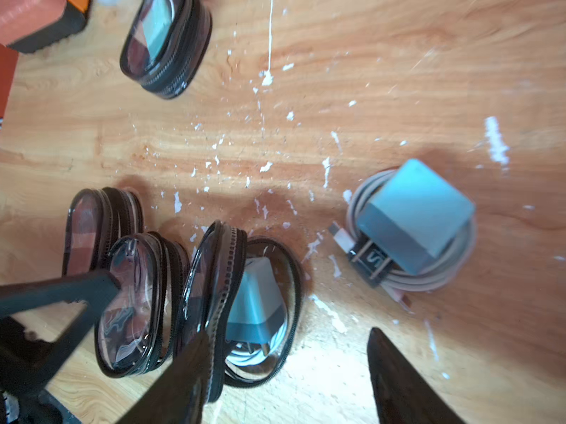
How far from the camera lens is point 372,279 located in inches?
5.32

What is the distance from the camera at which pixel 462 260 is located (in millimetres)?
129

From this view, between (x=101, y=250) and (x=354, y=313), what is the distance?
227 mm

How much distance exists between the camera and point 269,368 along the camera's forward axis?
179 mm

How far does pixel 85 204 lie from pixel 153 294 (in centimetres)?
12.8

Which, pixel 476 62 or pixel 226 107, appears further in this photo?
pixel 226 107

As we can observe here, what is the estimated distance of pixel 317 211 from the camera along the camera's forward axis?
179mm

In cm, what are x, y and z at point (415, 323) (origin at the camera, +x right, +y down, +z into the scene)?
(8.1, 6.3, 14.4)

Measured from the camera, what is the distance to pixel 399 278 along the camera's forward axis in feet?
0.45

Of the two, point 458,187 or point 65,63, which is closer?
point 458,187

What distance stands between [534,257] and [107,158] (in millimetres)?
406

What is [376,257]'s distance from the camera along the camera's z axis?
0.444 ft

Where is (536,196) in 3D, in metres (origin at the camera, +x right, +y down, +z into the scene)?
(0.140, -0.008, 0.126)

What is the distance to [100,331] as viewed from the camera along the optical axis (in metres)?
0.20

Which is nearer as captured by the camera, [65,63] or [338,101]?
[338,101]

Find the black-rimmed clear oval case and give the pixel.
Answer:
(298, 283)

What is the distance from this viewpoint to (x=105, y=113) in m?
0.32

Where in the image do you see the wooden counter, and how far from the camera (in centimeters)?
(325, 92), 18.7 centimeters

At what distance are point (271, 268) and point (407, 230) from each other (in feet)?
0.30
